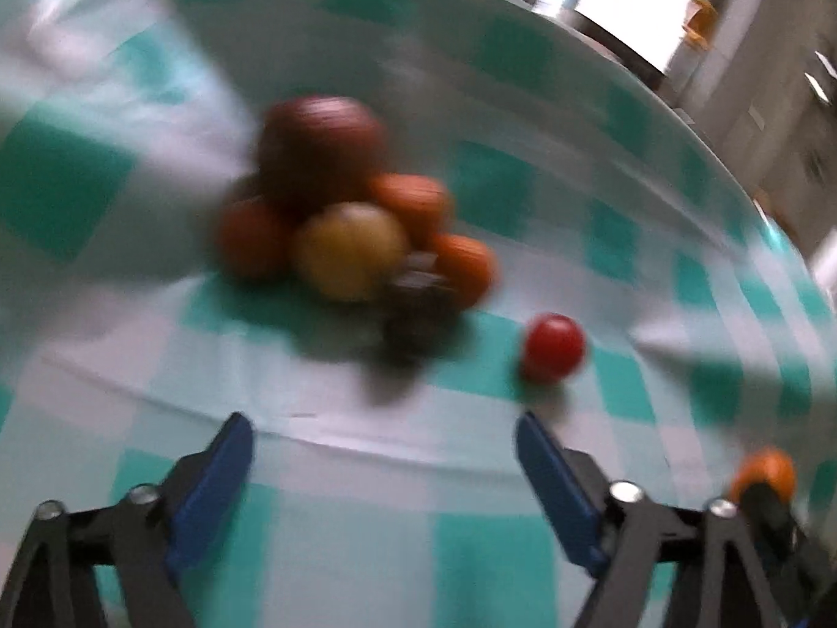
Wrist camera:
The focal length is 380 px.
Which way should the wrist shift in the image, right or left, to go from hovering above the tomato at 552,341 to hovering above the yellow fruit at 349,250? Left.
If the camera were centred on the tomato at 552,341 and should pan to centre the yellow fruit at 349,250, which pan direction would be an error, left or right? Right.
